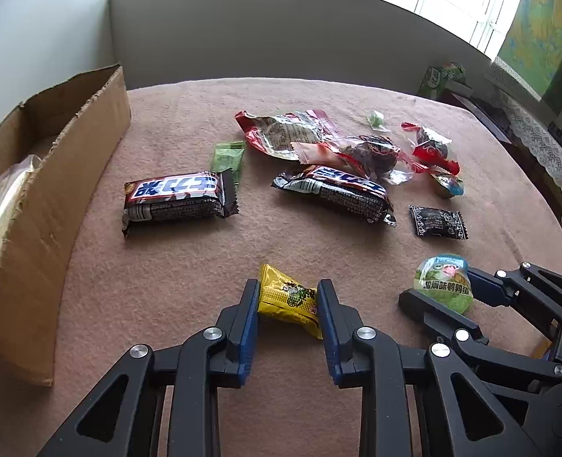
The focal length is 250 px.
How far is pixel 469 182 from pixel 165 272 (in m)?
0.308

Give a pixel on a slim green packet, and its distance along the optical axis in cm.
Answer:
(227, 158), 18.1 cm

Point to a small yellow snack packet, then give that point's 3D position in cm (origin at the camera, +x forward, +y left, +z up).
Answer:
[289,303], at (11.3, -0.4, -3.5)

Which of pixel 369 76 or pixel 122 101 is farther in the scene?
pixel 369 76

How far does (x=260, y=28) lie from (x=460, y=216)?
28.03 inches

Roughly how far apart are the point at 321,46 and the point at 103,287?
82.6cm

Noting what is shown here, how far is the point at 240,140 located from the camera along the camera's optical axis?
204 mm

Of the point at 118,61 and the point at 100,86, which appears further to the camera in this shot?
the point at 118,61

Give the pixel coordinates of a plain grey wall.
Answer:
[274,35]

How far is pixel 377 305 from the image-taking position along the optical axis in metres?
0.130

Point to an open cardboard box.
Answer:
[52, 196]

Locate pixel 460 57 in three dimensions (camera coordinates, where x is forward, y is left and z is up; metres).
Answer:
(0.651, -0.759, 0.727)

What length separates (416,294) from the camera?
12.2cm

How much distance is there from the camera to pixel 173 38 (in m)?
0.504

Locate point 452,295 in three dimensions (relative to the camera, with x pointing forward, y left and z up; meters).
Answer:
(0.113, -0.097, -0.039)

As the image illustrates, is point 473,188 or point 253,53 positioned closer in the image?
point 473,188

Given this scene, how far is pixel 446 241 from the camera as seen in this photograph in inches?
6.52

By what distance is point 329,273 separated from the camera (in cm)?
14.0

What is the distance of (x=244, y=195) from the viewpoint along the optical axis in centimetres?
16.8

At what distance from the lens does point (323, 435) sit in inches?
3.39

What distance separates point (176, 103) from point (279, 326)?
24.8cm

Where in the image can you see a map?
[543,35]

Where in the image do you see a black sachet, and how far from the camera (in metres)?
[436,222], 0.163 metres
